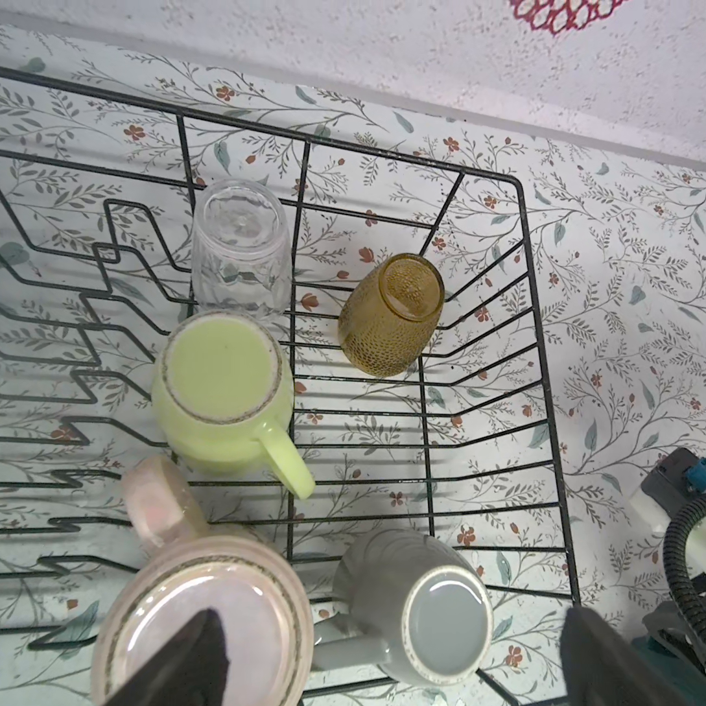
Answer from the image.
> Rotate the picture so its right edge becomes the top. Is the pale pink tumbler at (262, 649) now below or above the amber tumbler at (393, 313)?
below
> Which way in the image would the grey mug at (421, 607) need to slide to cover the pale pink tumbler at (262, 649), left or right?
left
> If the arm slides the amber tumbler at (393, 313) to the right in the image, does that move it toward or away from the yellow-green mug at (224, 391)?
away from
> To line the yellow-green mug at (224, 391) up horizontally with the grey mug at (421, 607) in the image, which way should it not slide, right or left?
left
